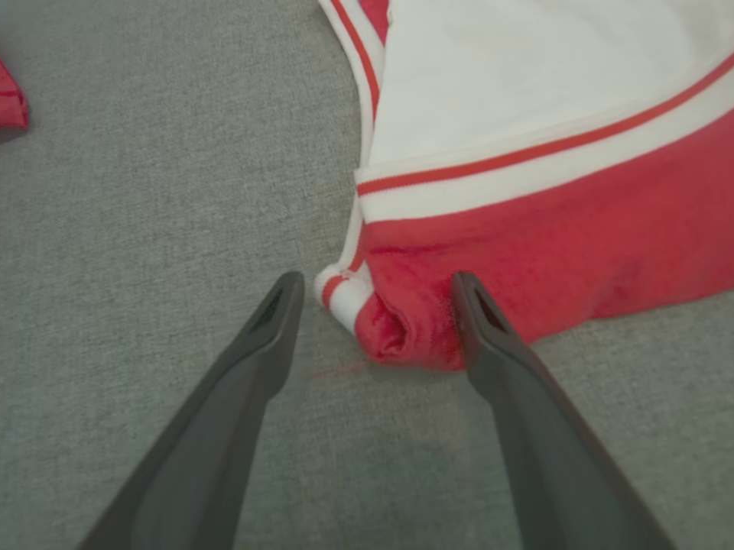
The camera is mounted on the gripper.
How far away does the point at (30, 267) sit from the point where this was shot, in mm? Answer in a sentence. It's about 130 mm away.
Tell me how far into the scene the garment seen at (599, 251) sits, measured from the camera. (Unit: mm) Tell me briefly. About 106 mm.
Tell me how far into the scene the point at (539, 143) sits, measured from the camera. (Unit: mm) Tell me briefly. About 115 mm from the camera.
